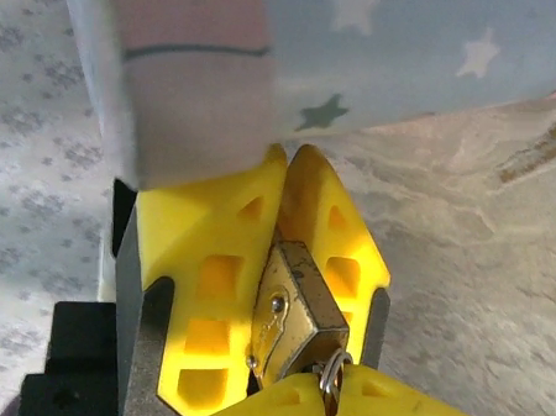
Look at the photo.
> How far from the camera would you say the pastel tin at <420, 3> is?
~6.0 centimeters.
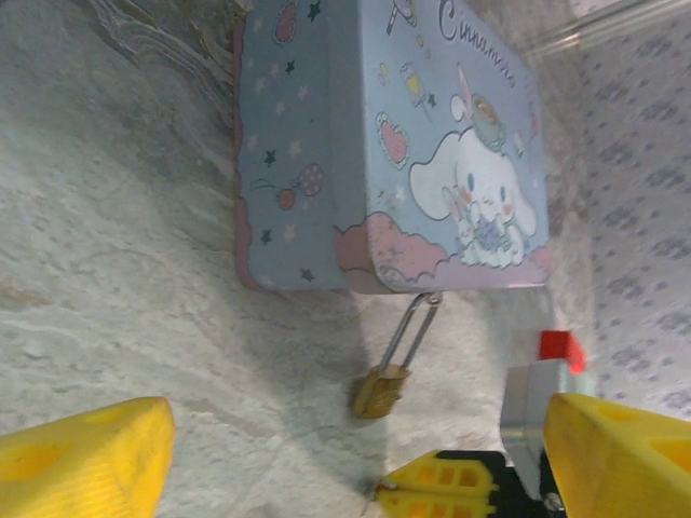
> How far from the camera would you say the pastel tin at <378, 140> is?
~13.4 centimeters.
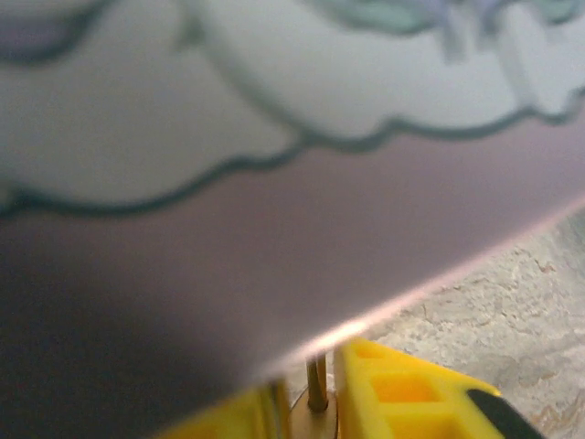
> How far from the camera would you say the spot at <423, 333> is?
~12.3 centimeters.
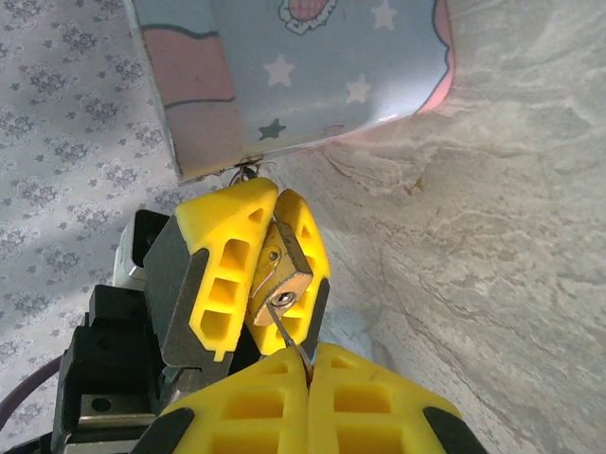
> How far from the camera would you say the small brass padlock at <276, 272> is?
~12.6 centimeters.
